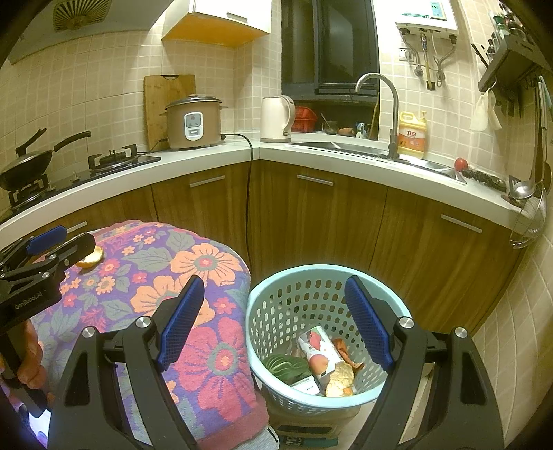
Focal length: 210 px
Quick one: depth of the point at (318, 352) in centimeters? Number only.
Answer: 35.2
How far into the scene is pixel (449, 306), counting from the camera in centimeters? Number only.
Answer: 49.2
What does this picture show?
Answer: A kitchen with wooden cabinets and a white countertop, seen past black gripper fingers, with a perforated basket holding a few items and a flowery cloth in front.
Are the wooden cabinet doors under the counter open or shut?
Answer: Shut
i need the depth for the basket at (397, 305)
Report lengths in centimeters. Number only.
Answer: 29.6
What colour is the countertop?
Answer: White
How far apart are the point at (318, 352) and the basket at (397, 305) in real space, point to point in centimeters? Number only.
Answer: 17.4
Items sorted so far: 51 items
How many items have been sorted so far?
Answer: 51 items
